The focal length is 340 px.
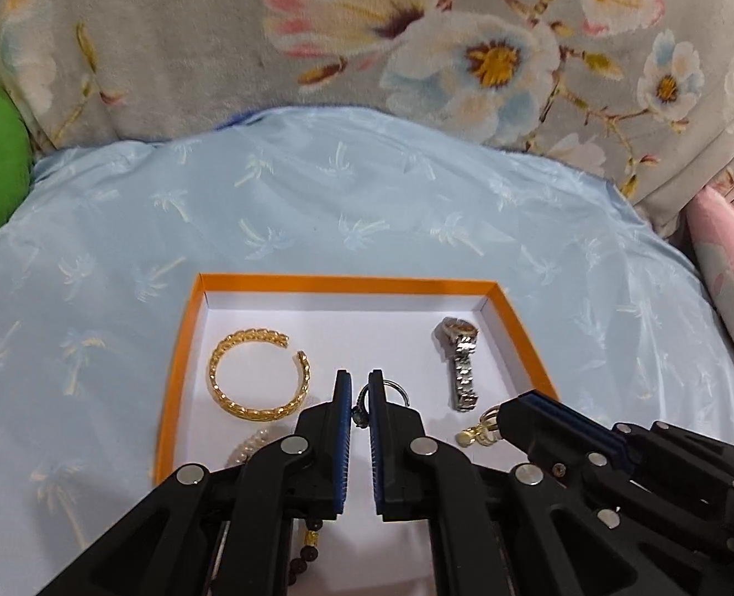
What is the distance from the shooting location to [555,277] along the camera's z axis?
0.299 metres

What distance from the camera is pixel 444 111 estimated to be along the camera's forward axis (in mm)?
366

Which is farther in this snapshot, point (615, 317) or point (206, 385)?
point (615, 317)

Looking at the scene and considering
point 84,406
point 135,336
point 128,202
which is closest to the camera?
point 84,406

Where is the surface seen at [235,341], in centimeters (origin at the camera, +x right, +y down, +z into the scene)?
(-7.9, 2.7, 19.3)

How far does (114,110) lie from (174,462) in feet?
1.325

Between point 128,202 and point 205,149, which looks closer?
point 128,202

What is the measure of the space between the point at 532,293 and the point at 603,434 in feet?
0.674

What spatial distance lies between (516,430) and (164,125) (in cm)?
45.2

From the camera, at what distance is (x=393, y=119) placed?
14.22 inches

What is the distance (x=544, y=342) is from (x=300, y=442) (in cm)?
22.9

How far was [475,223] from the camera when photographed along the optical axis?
0.318m

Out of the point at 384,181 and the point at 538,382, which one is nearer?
the point at 538,382

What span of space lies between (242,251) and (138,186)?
0.143 metres

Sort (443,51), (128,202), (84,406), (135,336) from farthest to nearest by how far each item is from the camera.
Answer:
(443,51)
(128,202)
(135,336)
(84,406)

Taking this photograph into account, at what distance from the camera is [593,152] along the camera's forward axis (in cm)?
40.9

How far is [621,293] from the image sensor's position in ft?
0.967

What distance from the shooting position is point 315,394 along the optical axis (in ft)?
0.603

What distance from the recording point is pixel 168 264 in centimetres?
22.5

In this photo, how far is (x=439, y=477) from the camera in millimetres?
69

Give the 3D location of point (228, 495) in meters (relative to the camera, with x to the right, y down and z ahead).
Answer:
(-0.033, 0.048, 0.067)

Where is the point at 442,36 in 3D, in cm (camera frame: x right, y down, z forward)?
(8.4, -28.4, 28.2)

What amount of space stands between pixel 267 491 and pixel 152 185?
0.317m
